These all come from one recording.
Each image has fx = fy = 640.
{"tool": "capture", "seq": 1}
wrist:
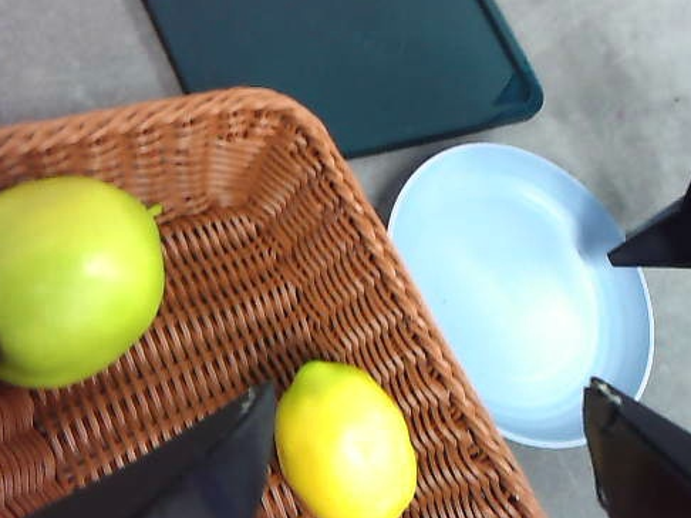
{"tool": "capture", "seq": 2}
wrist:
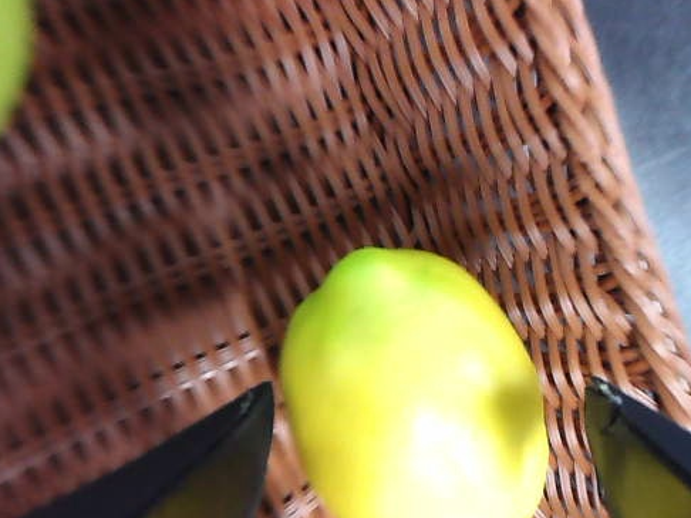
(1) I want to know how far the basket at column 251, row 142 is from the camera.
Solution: around 6.4 inches
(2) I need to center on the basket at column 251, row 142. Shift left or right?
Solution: left
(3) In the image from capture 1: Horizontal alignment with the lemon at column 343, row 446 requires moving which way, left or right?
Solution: left
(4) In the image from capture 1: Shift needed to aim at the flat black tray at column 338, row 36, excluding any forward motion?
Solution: left: 2.5 inches, up: 2.7 inches
